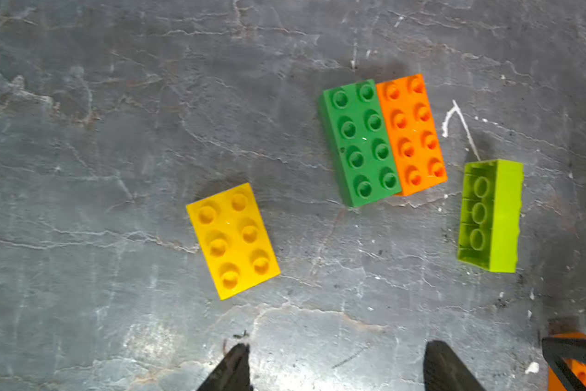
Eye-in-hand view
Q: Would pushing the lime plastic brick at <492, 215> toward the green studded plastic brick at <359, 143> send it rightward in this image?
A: no
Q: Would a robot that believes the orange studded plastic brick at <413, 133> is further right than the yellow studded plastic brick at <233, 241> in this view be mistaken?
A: no
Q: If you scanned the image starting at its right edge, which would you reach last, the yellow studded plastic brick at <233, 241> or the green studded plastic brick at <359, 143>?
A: the yellow studded plastic brick
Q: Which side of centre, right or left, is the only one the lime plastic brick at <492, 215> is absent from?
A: left
